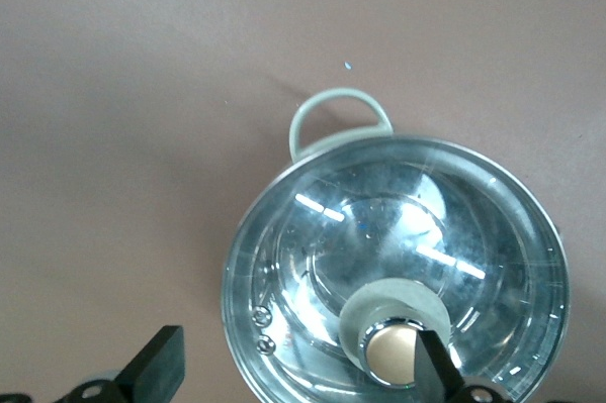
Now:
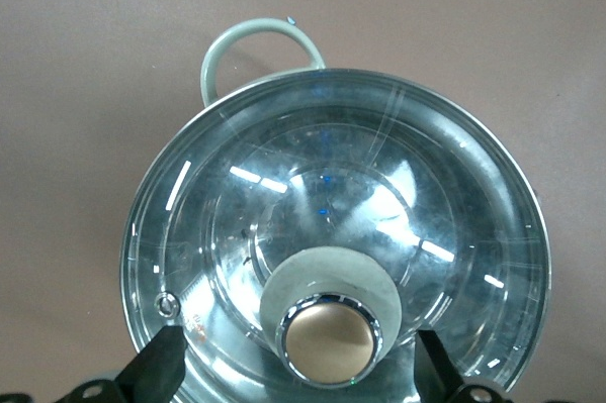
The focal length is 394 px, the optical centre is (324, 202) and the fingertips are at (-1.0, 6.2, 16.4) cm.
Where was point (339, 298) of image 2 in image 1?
[404, 320]
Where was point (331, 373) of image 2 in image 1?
[402, 377]
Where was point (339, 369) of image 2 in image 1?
[407, 373]
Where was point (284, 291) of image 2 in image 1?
[362, 315]
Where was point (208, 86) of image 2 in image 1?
[295, 142]
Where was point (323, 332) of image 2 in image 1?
[395, 347]
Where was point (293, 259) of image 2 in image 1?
[366, 288]
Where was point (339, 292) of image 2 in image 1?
[404, 316]
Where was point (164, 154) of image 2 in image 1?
[256, 203]
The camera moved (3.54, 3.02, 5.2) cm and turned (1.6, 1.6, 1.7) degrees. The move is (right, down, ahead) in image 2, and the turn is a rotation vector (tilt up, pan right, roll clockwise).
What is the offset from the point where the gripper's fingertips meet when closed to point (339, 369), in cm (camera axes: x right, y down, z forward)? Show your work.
In image 1: (407, 373)
Lens distortion: small
With the camera's turn undone = (407, 373) rotated by (-1.6, -1.6, -1.7) degrees = (402, 383)
Disparity in x = 402 − 339 = 63 px
Pixels from centre = 402 − 324 = 78 px
Depth = (focal length × move right − pixels from centre × move ahead) ÷ disparity = (394 × 3.54 − 78 × 5.2) ÷ 63 = (1394.76 − 405.6) ÷ 63 = 989.16 ÷ 63 = 15.7 cm
Right of the camera = (x − centre x) × depth ÷ focal length = (339 − 324) × 15.7 ÷ 394 = 0.6 cm
Down from the camera = (y − centre y) × depth ÷ focal length = (369 − 202) × 15.7 ÷ 394 = 6.7 cm
From the fingertips = (right, down, depth) − fingertips = (0.6, 6.7, 15.7) − (-1.0, 6.2, 16.4) = (1.6, 0.5, -0.7) cm
Between the fingers? yes
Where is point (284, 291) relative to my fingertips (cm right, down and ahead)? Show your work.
In image 1: (362, 315)
Lens distortion: small
With the camera's turn undone = (362, 315) rotated by (-1.6, -1.6, -1.7) degrees = (355, 326)
Disparity in x = 355 − 284 = 71 px
Pixels from centre = 355 − 324 = 31 px
Depth = (focal length × move right − pixels from centre × move ahead) ÷ disparity = (394 × 3.54 − 31 × 5.2) ÷ 71 = (1394.76 − 161.2) ÷ 71 = 1233.56 ÷ 71 = 17.4 cm
Right of the camera = (x − centre x) × depth ÷ focal length = (284 − 324) × 17.4 ÷ 394 = -1.8 cm
Down from the camera = (y − centre y) × depth ÷ focal length = (291 − 202) × 17.4 ÷ 394 = 3.9 cm
From the fingertips = (right, down, depth) − fingertips = (-1.8, 3.9, 17.4) − (-1.0, 6.2, 16.4) = (-0.8, -2.3, 1.0) cm
Between the fingers? no
